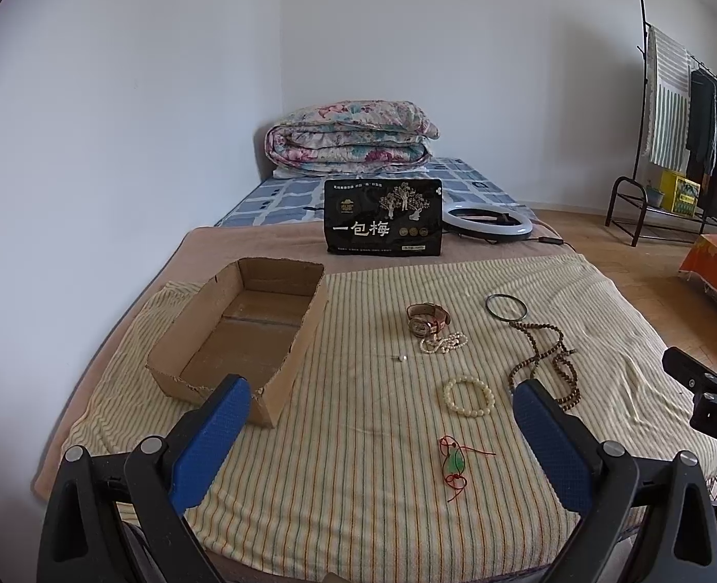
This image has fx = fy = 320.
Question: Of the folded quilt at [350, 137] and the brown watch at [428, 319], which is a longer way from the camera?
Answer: the folded quilt

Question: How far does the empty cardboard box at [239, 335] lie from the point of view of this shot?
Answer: about 17.1 inches

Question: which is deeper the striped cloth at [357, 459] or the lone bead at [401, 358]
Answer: the lone bead

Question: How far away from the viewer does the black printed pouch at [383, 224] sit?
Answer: about 24.3 inches

